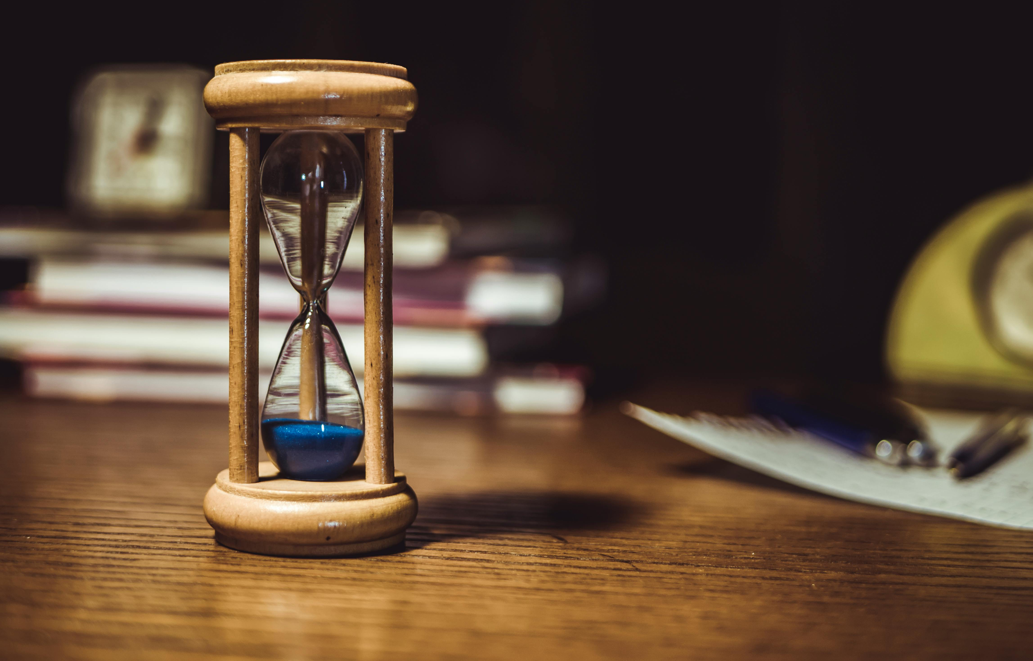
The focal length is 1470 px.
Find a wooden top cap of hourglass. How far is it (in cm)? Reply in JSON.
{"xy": [310, 95], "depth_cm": 31.6}
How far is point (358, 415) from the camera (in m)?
0.339
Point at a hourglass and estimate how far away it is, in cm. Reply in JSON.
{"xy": [312, 345], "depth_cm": 34.4}
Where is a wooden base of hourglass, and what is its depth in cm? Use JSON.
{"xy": [310, 513], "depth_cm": 32.0}
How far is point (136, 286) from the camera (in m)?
0.524
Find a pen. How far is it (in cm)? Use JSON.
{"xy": [849, 430], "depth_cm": 43.7}
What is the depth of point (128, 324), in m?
0.528
